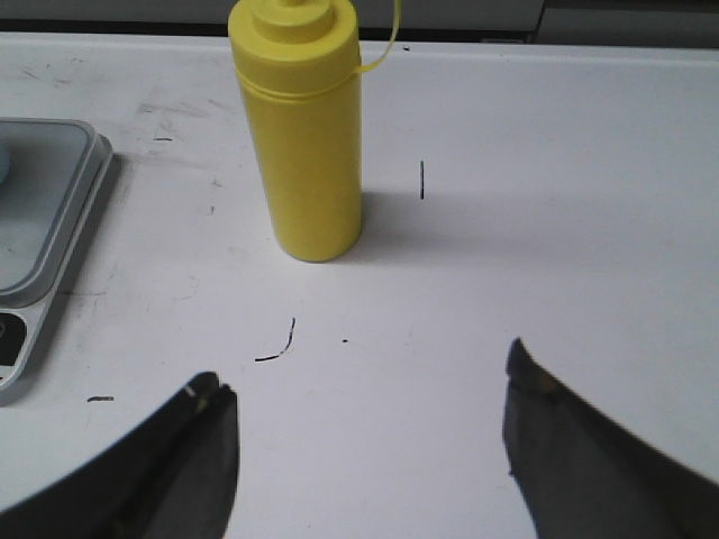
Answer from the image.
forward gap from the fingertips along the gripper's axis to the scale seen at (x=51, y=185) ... 26.6cm
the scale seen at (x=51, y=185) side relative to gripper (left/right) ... Left
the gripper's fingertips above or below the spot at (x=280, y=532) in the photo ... Above
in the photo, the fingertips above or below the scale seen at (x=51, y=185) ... Below
